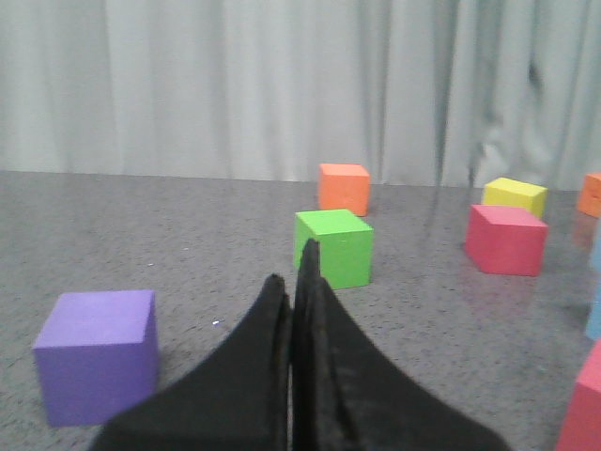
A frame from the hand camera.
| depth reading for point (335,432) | 0.064 meters. |
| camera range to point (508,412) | 0.317 meters. |
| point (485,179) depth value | 0.833 meters. |
